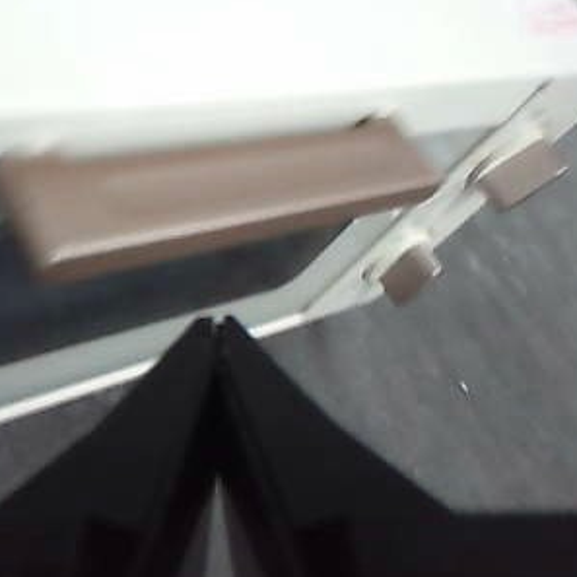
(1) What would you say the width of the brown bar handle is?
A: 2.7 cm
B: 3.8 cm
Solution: A: 2.7 cm
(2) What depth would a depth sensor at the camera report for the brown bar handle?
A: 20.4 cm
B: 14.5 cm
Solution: A: 20.4 cm
